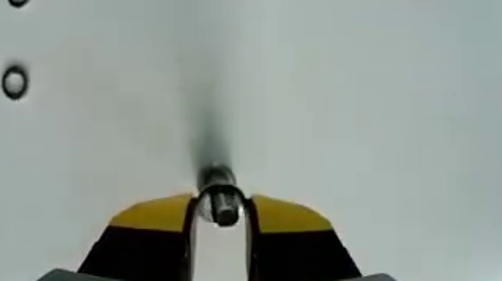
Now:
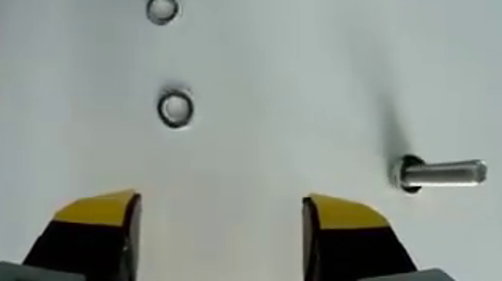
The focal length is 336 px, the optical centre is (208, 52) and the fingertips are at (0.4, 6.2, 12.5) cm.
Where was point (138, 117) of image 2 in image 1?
out of view
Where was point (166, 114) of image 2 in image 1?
[7, 87]
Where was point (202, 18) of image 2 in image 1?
[53, 3]
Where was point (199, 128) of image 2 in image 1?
[31, 103]
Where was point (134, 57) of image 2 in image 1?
out of view
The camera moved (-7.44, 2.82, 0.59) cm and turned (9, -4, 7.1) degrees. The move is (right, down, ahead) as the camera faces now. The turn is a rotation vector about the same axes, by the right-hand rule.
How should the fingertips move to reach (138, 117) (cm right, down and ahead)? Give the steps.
In image 1: out of view, so can't triangulate
Depth by eye: about 15.6 cm
Right of the camera = (x - centre x) * depth / focal length = (138 - 208) * 15.6 / 336 = -3.2 cm
Down from the camera = (y - centre y) * depth / focal length = (117 - 52) * 15.6 / 336 = 3.0 cm
From the fingertips = (right, down, depth) - fingertips = (-3.2, 3.0, 15.6) - (0.4, 6.2, 12.5) = (-3.6, -3.2, 3.1) cm
Between the fingers? no
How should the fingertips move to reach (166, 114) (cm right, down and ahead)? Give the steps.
In image 1: (7, 87)
Lens distortion: too large to triangulate
Depth by eye: about 15.6 cm
Right of the camera = (x - centre x) * depth / focal length = (166 - 208) * 15.6 / 336 = -1.9 cm
Down from the camera = (y - centre y) * depth / focal length = (114 - 52) * 15.6 / 336 = 2.9 cm
From the fingertips = (right, down, depth) - fingertips = (-1.9, 2.9, 15.6) - (0.4, 6.2, 12.5) = (-2.3, -3.3, 3.1) cm
Between the fingers? no
